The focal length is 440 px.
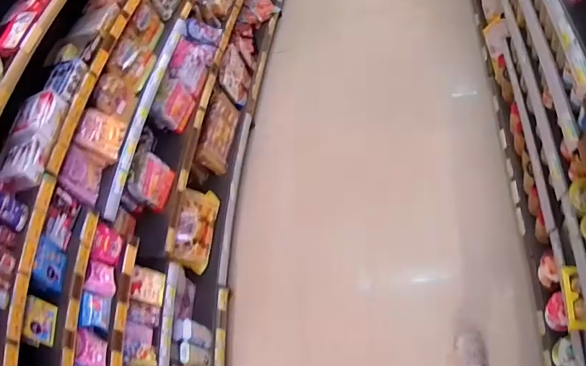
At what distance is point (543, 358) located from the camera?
4.004 ft

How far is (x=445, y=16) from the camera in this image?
7.023 ft

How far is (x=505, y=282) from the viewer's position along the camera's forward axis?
1.524m

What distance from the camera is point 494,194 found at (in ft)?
5.510

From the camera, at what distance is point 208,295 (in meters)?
1.850

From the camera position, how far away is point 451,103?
188.4 centimetres

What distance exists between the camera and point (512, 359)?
130.6 cm

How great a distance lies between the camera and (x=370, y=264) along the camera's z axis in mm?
1938

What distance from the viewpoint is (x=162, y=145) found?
6.084 feet
